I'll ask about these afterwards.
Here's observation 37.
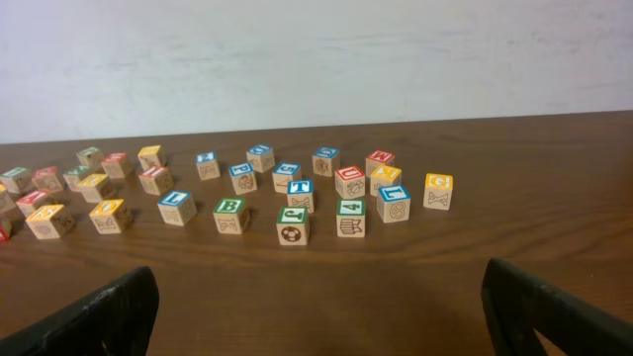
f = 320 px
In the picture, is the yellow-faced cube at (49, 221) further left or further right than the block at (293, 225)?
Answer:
left
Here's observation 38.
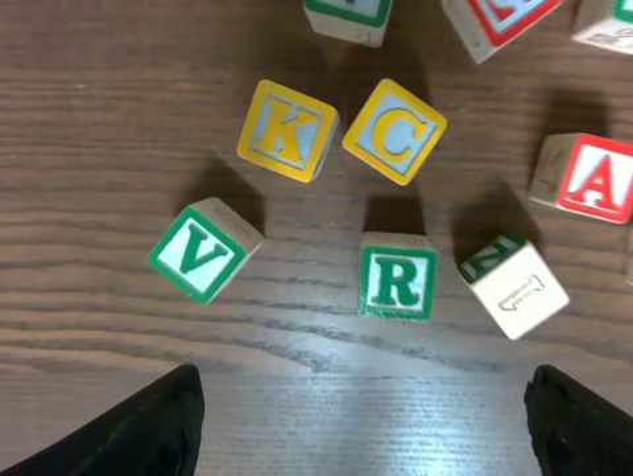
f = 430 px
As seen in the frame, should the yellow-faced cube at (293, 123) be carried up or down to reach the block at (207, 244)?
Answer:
down
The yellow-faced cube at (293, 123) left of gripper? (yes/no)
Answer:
yes
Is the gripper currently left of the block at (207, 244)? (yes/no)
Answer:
no
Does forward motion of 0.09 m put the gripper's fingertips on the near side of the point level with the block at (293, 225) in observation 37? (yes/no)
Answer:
yes
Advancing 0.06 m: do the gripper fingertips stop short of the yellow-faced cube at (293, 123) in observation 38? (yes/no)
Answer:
yes
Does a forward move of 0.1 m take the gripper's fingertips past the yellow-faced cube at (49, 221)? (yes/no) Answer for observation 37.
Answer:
no
